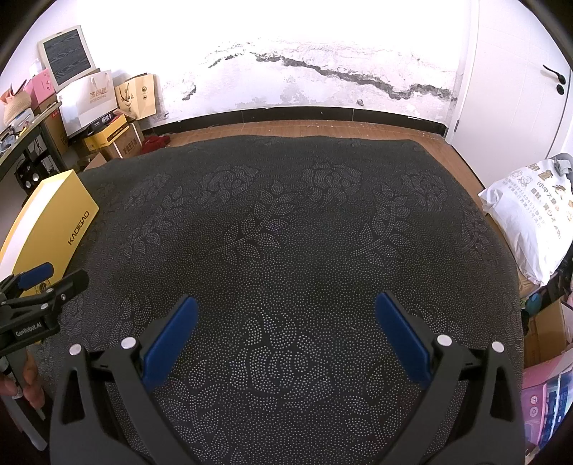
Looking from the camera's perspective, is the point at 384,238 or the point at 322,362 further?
the point at 384,238

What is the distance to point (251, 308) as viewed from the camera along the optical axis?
0.688ft

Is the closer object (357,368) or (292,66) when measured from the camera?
(357,368)

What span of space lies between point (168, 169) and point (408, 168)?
453 millimetres

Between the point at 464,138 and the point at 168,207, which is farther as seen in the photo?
the point at 464,138

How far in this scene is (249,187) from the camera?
319 millimetres

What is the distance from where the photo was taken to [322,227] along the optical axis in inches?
10.55

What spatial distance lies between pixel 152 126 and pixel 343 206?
185.6 centimetres

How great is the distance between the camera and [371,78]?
44.94 inches

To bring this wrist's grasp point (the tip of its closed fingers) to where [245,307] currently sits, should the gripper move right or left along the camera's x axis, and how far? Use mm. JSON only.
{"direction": "left", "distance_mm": 43}

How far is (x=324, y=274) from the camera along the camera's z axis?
0.230 metres

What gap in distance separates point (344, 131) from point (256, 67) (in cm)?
73.8

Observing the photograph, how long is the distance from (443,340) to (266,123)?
1.612 metres

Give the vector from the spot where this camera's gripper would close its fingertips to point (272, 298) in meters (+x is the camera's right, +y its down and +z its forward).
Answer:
(-0.017, 0.028, 0.087)

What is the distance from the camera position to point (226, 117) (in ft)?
4.667

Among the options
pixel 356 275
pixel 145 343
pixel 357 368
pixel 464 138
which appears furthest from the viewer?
pixel 464 138

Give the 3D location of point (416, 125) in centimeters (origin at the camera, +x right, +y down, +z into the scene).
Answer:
(100.4, -85.3, 134.9)

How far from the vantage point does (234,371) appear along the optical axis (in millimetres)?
171

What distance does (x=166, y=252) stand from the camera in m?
0.255

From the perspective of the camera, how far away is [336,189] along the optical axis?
30.9cm

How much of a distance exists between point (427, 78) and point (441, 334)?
172.2 centimetres

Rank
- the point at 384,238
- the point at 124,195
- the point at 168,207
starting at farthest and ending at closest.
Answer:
the point at 124,195, the point at 168,207, the point at 384,238

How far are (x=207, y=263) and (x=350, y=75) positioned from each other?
59.55 inches

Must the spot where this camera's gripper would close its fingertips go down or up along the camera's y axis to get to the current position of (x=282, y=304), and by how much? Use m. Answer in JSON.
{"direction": "down", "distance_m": 0.033}

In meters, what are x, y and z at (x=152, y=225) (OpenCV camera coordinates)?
(-0.202, -0.014, 0.286)

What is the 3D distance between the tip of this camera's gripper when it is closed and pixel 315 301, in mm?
92

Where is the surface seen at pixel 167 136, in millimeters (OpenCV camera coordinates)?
(-897, -735, 1353)
